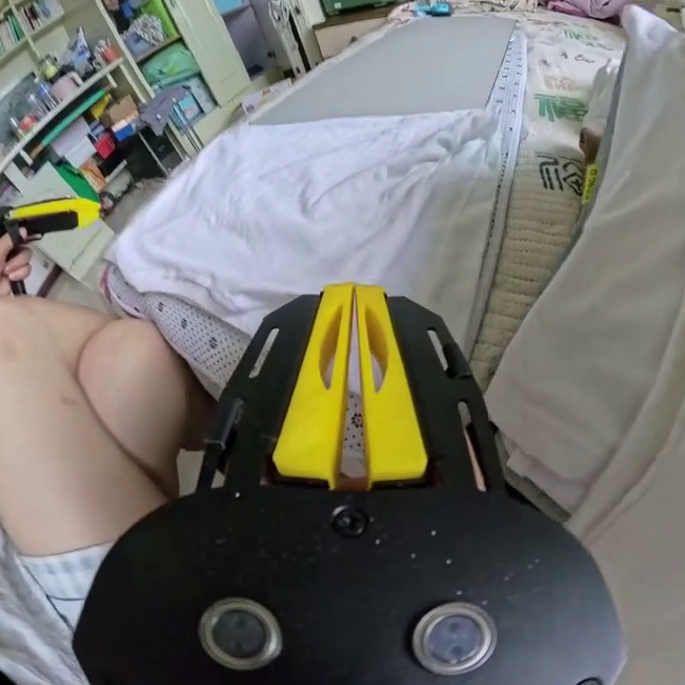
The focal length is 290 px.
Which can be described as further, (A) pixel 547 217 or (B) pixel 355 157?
(B) pixel 355 157

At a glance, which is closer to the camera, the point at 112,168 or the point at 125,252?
the point at 125,252

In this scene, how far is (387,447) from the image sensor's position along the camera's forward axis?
0.216 feet

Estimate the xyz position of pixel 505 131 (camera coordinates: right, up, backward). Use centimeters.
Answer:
(20.6, 25.6, -27.1)

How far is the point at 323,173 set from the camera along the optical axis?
31.8 centimetres

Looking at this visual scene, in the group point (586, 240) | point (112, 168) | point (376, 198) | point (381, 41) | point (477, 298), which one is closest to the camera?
point (586, 240)

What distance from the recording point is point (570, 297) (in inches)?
4.35

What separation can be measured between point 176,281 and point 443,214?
0.29 m

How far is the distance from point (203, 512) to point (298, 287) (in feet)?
0.71

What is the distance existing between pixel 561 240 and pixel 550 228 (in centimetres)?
1.6

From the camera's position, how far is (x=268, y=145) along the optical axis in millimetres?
402

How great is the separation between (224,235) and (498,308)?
30.2 cm

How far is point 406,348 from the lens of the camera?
0.09 meters

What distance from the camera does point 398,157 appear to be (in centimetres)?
29.2

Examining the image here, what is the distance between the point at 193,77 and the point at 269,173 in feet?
7.34

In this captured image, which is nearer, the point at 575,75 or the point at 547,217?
the point at 547,217

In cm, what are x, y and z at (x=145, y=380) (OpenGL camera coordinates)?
(-20.1, -4.5, -26.8)

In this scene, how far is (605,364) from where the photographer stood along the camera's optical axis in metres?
0.09

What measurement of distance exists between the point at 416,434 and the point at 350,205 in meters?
0.26

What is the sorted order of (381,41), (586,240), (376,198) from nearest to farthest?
(586,240) → (376,198) → (381,41)

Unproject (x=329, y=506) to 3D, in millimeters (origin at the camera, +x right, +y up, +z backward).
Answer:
(-3, -31, -52)

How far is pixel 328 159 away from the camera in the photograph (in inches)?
12.98

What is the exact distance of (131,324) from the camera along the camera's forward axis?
287 millimetres
